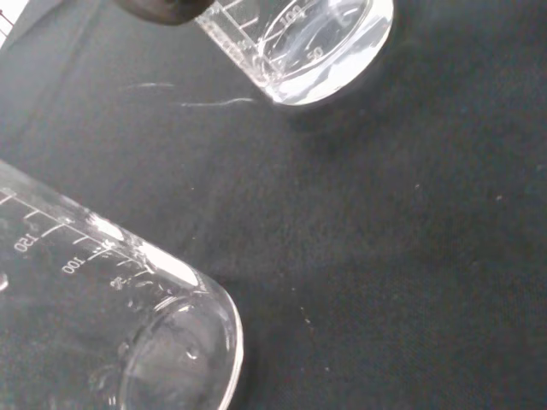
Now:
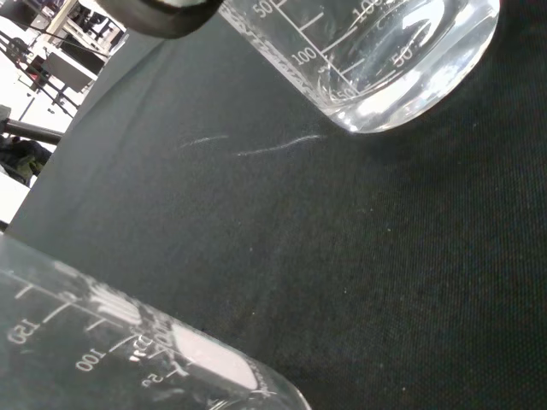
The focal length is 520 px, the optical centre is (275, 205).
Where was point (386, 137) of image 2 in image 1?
[302, 110]
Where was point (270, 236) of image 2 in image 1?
[208, 179]
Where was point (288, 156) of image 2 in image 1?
[225, 114]
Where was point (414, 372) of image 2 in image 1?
[301, 280]
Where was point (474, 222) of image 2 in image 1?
[351, 183]
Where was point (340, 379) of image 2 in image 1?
[254, 284]
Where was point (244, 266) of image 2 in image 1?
[187, 202]
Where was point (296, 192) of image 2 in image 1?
[230, 146]
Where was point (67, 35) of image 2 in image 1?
out of view
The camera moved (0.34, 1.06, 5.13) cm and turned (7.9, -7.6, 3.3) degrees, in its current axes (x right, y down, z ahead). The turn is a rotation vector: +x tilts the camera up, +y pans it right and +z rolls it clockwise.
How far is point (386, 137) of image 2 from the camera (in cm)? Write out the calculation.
In image 1: (302, 110)
Lens distortion: small
With the camera's turn undone = (302, 110) rotated by (-7.9, 7.6, -3.3) degrees = (368, 179)
Shift in y = 179 - 137 = 42 px
Pixels from centre = 179 - 205 = -26 px
Depth = (focal length * move down - pixels from centre * move ahead) / shift = (520 * 1.06 - (-26) * 5.13) / 42 = (551.2 - (-133.38)) / 42 = 684.58 / 42 = 16.3 cm
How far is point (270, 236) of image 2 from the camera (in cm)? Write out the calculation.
In image 1: (208, 179)
Lens distortion: small
With the camera's turn undone = (208, 179) rotated by (-7.9, 7.6, -3.3) degrees = (278, 253)
Shift in y = 253 - 236 = 17 px
Pixels from centre = 253 - 205 = 48 px
Depth = (focal length * move down - pixels from centre * move ahead) / shift = (520 * 1.06 - 48 * 5.13) / 17 = (551.2 - 246.24) / 17 = 304.96 / 17 = 17.9 cm
